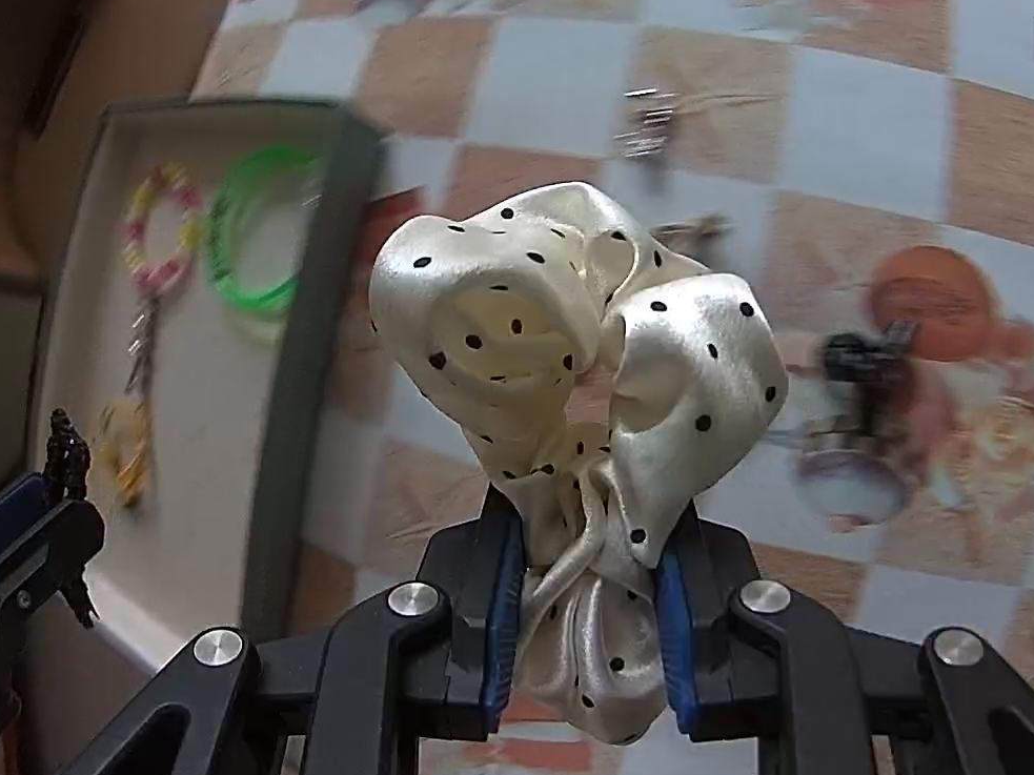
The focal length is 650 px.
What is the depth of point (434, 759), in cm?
23.3
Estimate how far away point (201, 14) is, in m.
0.51
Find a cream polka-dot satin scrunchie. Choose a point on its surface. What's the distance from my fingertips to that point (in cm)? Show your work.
Where the fingertips would meet: at (589, 493), depth ≈ 12.9 cm
Cream polka-dot satin scrunchie: at (504, 305), depth ≈ 8.9 cm
Ahead = object depth - fingertip depth = 8.9 - 12.9 = -4.0 cm
Right of the fingertips ≈ -1.2 cm
Down from the fingertips ≈ -3.8 cm
Total distance = √(ahead² + right² + down²) = √((-4.0)² + (-1.2)² + (-3.8)²) = 5.6 cm
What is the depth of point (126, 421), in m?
0.30
